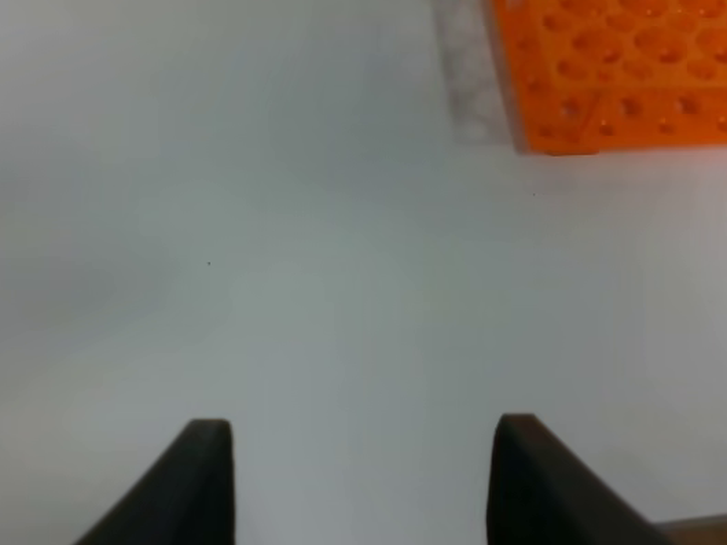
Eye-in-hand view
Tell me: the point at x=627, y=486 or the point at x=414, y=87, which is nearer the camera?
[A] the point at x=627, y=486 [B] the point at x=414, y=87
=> [A]
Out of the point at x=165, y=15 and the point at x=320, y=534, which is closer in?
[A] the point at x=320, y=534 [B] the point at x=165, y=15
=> [A]
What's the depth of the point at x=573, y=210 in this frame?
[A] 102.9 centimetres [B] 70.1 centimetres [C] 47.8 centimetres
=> [C]
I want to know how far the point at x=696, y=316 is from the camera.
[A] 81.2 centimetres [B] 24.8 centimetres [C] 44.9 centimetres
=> [C]
